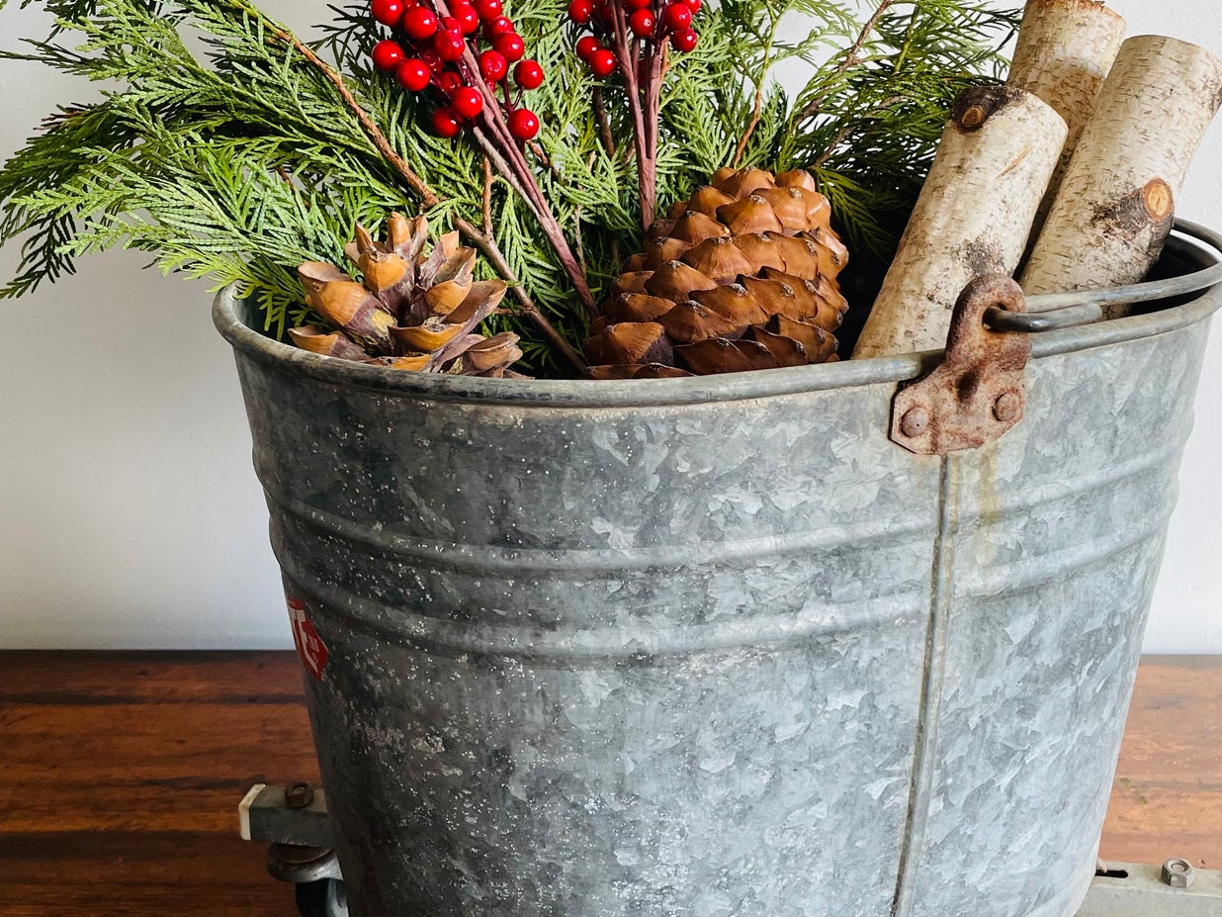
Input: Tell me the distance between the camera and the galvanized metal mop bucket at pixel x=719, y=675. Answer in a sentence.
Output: That's 78.9 cm.
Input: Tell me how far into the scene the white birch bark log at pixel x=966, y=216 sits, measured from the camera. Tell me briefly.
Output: 87.2 cm or so.
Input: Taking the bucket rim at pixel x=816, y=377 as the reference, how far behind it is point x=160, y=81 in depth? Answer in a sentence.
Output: Point x=160, y=81 sits 12.7 cm further back.
